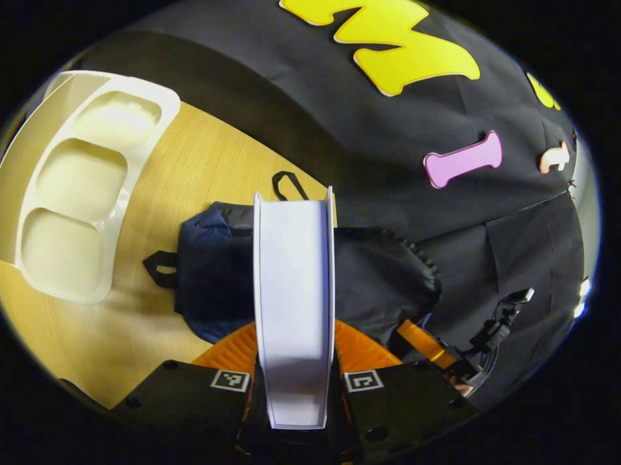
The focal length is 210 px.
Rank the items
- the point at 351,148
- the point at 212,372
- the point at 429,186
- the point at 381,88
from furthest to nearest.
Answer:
the point at 429,186 → the point at 351,148 → the point at 381,88 → the point at 212,372

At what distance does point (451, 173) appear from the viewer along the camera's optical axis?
1.597ft

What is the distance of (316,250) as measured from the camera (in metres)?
0.10

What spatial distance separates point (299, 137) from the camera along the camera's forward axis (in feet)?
1.54

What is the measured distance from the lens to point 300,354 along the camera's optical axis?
9.0 centimetres

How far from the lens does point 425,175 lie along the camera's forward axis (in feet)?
1.80

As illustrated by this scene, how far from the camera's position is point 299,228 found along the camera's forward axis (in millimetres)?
104

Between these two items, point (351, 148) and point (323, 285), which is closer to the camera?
point (323, 285)

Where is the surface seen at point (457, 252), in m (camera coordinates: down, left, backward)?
(0.087, -0.592, -0.669)

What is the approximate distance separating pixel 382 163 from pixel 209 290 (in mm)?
551

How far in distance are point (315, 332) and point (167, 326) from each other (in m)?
0.27

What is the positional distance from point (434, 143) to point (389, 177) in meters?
0.21

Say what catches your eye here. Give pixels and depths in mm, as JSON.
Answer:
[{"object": "book", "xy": [295, 285], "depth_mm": 98}, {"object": "blue schoolbag", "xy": [213, 270], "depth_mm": 293}]

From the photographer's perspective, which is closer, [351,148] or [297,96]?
[297,96]

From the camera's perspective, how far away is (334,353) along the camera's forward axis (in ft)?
0.30

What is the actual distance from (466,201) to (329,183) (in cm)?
52.8

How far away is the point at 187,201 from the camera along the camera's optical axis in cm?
31.1

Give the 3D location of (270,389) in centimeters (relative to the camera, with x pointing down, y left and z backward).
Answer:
(10.7, 2.3, -8.6)
